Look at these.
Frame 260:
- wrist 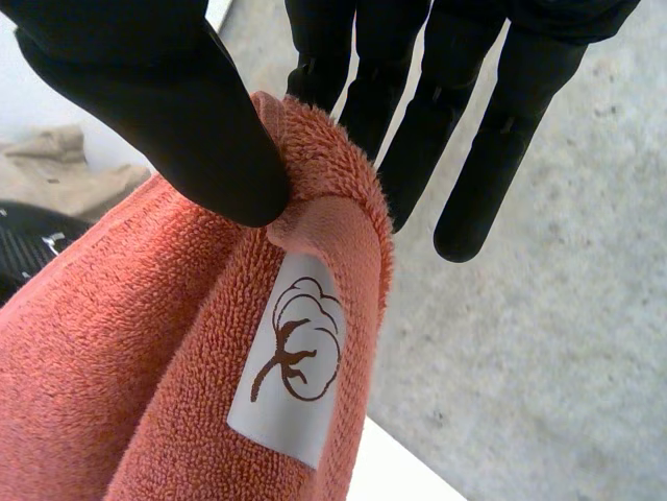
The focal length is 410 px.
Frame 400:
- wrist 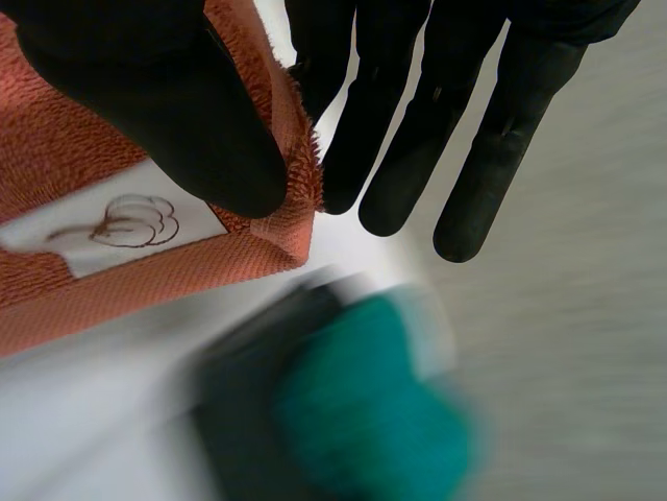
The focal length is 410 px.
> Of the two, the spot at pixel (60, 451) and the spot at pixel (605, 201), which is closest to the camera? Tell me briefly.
It's the spot at pixel (60, 451).
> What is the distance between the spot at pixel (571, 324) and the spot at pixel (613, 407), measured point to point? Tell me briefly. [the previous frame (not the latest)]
Estimated: 4.4 inches.
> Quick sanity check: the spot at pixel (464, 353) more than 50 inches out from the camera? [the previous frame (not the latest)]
No
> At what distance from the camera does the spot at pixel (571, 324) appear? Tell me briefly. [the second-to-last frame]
About 21.9 inches.
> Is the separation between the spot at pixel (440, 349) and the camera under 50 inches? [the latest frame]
Yes
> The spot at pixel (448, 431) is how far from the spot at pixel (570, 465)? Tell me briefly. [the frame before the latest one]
approx 6.4 inches
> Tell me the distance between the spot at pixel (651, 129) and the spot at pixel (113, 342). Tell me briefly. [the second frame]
Close to 22.8 inches.
